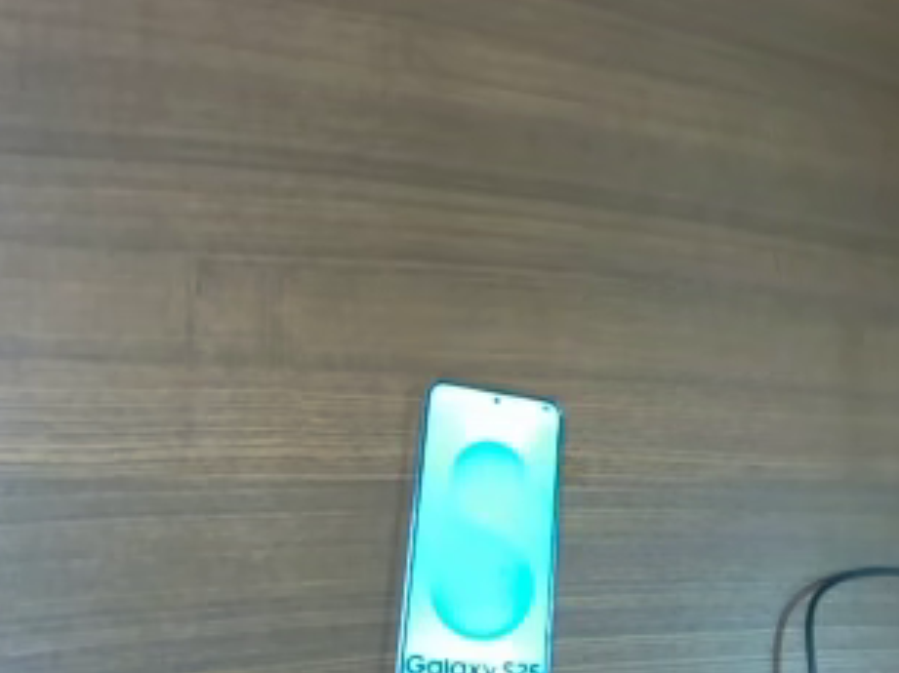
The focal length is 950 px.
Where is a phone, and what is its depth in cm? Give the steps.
Location: (481, 542)
Endpoints: (411, 536), (554, 545)
Span in pixels = √((554 - 411)² + (545 - 536)²) = 143 px
Physical span ≈ 6.8 cm
Depth = focal length · physical span / span in pixels = 950 · 6.8 / 143 = 45.2 cm
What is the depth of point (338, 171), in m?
0.468
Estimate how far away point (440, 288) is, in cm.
47.6
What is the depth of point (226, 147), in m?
0.447
